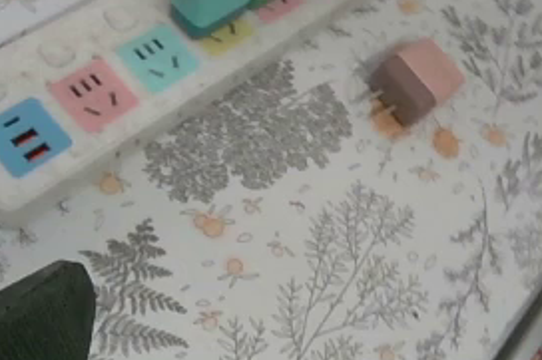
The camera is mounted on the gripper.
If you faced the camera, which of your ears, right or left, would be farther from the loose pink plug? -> Right
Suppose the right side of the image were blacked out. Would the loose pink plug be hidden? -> Yes
